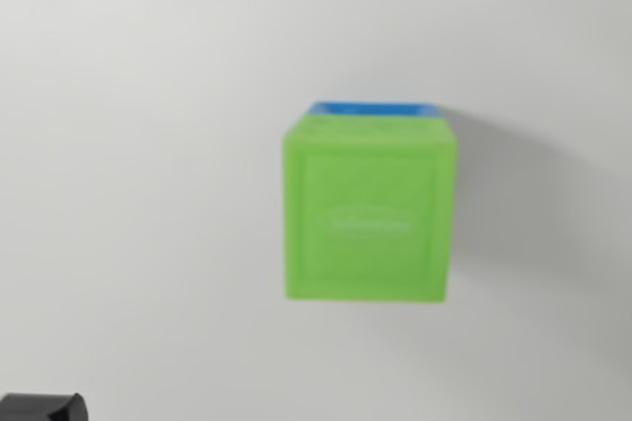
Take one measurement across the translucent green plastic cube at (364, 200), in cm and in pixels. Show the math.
True size: about 5.2 cm
Edges: (285, 199), (452, 203)
Size in pixels = sqrt((452 - 285)^2 + (203 - 199)^2) = 167 px
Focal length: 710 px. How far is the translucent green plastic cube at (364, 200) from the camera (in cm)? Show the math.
Depth = focal length * true size / size in pixels = 710 * 5.2 / 167 = 22.1 cm
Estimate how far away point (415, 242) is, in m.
0.226
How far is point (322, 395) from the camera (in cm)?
35.9
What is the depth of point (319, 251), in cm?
22.6
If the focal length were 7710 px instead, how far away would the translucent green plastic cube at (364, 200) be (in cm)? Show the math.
Depth = focal length * true size / size in pixels = 7710 * 5.2 / 167 = 240.1 cm
